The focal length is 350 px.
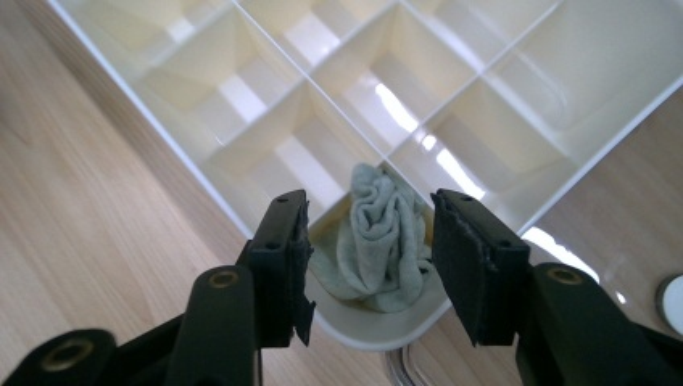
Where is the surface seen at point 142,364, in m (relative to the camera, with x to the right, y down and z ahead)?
(-0.034, 0.030, 0.060)

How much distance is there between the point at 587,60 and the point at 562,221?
3.58 inches

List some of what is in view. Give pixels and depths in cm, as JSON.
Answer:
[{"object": "crumpled grey-green sock", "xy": [379, 242], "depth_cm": 14.3}, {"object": "white compartment tray", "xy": [514, 89], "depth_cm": 21.2}]

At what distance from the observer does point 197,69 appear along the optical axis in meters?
0.20

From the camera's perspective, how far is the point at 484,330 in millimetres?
71

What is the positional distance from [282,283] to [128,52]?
0.731ft

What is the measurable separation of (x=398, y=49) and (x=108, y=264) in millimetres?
219

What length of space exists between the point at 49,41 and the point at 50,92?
3.8 centimetres

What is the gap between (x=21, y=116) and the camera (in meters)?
0.23

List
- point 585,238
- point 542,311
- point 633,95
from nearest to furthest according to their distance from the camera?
point 542,311, point 633,95, point 585,238

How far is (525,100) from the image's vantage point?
210 millimetres

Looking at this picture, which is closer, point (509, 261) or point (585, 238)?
point (509, 261)

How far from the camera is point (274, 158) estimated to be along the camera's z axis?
214 millimetres

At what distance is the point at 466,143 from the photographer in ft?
0.69

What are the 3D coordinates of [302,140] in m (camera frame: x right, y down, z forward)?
(-0.024, -0.032, 0.215)

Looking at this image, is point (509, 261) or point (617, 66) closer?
point (509, 261)

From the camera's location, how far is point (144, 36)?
22.6 centimetres

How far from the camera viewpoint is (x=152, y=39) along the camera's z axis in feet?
0.76
